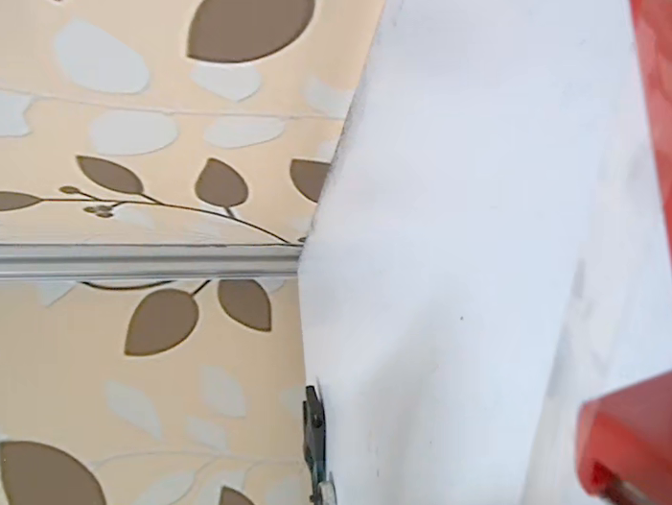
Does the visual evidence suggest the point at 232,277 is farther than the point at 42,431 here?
Yes

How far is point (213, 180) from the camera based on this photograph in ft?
2.44

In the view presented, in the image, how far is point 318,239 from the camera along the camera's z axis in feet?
2.37

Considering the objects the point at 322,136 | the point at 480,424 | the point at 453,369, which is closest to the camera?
the point at 480,424

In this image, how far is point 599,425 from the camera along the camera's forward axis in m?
0.09

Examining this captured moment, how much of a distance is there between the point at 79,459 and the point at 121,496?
0.06 meters

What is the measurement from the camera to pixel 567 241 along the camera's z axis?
21.8 cm

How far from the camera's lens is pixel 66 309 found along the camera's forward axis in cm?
88.8

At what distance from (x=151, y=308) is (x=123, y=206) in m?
0.16

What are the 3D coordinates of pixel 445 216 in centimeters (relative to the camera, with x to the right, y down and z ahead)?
(6.0, -1.7, 33.8)

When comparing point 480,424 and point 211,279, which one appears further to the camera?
point 211,279

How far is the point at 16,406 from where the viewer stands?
0.84m

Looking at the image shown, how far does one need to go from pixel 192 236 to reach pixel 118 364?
17.3 cm

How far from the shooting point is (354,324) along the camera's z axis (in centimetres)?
55.9

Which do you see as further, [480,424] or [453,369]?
[453,369]

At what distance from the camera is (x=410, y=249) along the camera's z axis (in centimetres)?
39.9

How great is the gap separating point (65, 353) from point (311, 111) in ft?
1.48

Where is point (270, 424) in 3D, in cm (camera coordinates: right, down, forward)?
(-7.7, 21.6, 87.7)

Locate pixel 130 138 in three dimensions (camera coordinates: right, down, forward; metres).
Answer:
(-0.178, -0.094, 0.665)

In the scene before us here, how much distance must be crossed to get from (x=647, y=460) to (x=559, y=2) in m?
0.19

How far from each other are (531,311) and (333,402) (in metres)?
0.43

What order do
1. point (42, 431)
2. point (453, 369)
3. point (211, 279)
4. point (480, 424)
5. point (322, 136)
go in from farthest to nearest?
point (211, 279) > point (42, 431) > point (322, 136) > point (453, 369) > point (480, 424)

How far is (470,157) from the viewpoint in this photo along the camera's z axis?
305 mm
